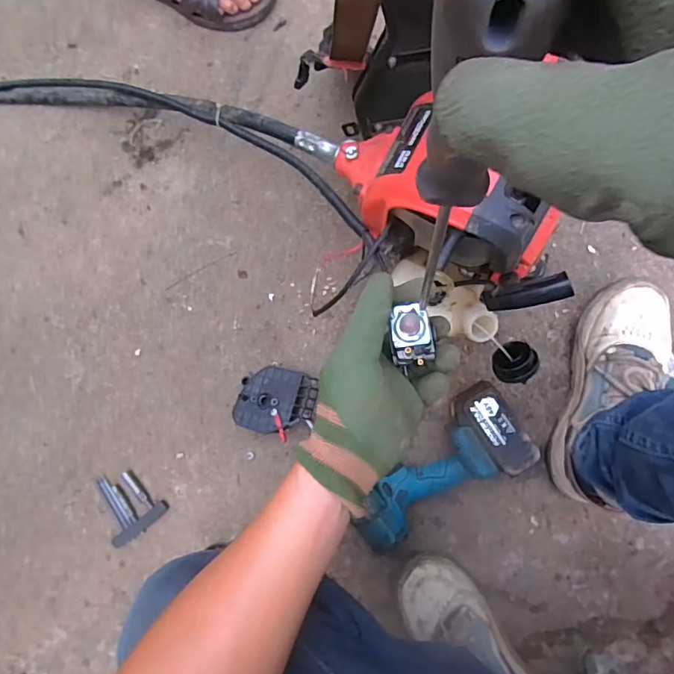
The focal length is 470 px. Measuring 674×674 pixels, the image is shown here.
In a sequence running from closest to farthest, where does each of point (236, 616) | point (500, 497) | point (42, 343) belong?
point (236, 616) < point (500, 497) < point (42, 343)

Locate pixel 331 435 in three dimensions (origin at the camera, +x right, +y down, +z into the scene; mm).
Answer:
(-4, 64, 311)

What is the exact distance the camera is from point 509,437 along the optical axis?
0.576m

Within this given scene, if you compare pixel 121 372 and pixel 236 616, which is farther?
pixel 121 372

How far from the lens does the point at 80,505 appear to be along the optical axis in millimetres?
689

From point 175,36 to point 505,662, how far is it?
98.3cm

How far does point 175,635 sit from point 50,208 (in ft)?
2.202

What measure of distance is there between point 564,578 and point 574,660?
4.04 inches

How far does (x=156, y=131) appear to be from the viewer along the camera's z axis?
0.736 meters

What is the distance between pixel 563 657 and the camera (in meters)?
0.622

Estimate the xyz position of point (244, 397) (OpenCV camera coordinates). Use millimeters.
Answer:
(-127, 82, 651)

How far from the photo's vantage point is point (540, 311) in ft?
2.134

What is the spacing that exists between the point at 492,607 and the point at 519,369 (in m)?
0.347

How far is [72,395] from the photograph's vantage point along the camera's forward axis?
0.695 meters

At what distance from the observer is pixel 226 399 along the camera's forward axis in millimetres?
682

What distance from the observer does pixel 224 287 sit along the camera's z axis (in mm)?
700

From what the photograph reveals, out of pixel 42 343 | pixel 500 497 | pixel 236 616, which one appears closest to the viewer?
pixel 236 616

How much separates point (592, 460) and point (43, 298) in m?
0.758

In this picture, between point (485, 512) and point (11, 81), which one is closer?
point (485, 512)

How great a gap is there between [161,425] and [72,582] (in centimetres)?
25.5

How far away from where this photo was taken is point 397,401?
33.7cm

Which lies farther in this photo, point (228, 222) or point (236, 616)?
point (228, 222)

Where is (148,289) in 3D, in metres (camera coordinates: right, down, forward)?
(-0.279, -0.070, 0.704)
